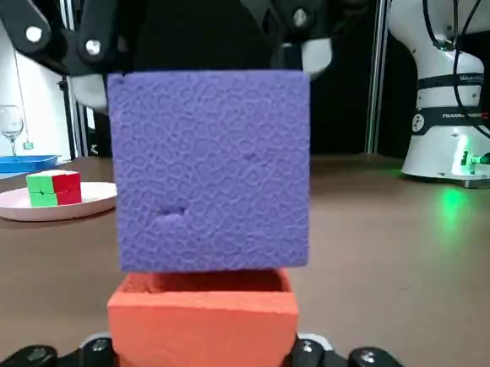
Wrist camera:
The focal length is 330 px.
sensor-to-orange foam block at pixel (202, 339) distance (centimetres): 10.4
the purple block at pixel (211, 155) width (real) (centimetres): 5.4
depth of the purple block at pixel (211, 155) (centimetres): 9.0
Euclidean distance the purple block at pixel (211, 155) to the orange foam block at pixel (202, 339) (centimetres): 5.8
